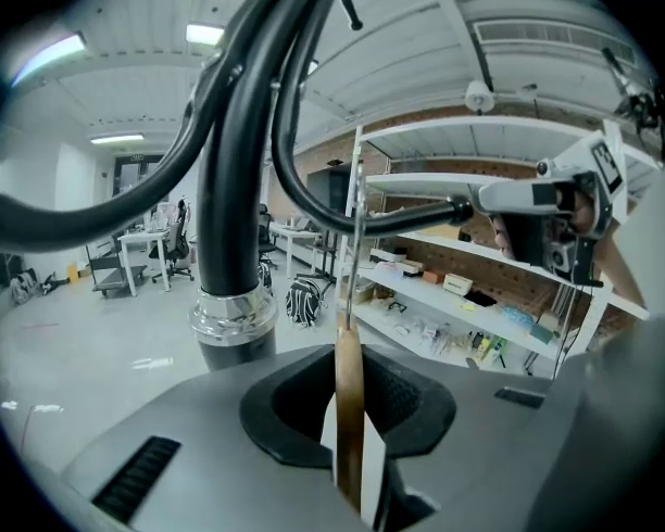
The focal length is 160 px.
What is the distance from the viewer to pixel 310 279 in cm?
263.8

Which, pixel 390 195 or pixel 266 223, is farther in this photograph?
pixel 266 223

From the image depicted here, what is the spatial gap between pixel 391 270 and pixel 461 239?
24.74 inches

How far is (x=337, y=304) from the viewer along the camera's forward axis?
75.22 inches

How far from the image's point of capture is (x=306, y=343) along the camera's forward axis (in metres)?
1.36

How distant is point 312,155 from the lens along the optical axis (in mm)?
3034

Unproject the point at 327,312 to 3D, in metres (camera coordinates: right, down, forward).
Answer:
(-0.058, 0.538, 1.858)

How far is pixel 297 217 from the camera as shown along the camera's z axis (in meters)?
3.41

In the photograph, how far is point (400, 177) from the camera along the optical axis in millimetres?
1121

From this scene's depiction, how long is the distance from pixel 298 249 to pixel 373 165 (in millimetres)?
2382

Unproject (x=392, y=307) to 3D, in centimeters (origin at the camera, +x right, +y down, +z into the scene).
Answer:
(66.0, 46.1, 169.5)

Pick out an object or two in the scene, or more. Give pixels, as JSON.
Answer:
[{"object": "hanger", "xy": [350, 427]}, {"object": "pole", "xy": [234, 210]}]

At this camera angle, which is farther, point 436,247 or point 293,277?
point 293,277

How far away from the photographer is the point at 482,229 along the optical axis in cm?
115.6

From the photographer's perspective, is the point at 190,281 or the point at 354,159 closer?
the point at 354,159

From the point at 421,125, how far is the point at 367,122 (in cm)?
144.4

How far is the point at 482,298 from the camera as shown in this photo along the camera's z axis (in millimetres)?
1042

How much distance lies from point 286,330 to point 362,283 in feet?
3.10
